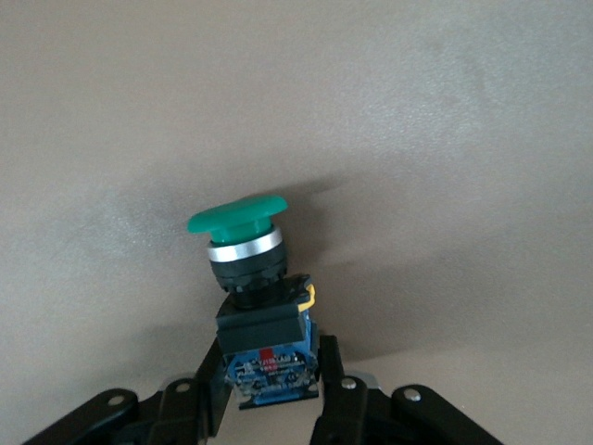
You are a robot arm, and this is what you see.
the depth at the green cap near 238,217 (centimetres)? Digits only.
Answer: 12.4
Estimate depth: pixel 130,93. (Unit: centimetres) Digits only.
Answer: 15.5
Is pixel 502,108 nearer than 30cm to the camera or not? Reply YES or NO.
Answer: YES
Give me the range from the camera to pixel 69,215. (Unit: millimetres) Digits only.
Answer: 169
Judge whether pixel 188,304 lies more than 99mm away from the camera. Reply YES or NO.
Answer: YES
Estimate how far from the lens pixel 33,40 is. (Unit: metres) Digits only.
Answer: 0.156
